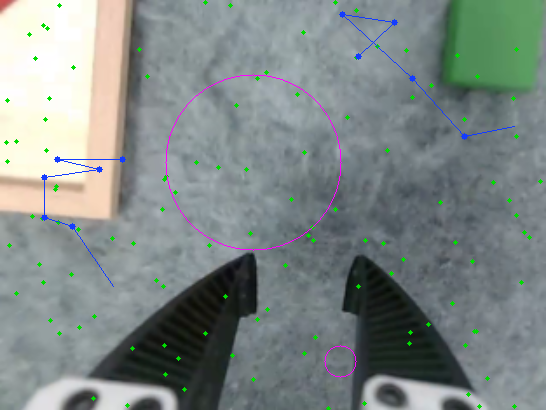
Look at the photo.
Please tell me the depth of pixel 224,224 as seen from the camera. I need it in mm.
162 mm.
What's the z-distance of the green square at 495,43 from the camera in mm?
The camera is 153 mm from the green square at 495,43.
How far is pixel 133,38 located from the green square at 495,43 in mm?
Around 142 mm, point to point.
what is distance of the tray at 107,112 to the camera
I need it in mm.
I'd estimate 146 mm.
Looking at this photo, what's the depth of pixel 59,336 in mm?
The depth is 161 mm.
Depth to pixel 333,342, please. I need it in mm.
Looks like 170 mm.
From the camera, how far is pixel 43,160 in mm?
It's 152 mm away.
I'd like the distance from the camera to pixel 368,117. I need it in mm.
Its depth is about 162 mm.
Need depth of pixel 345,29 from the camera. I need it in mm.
Looks like 158 mm.
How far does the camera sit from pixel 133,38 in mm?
Somewhere near 152 mm.
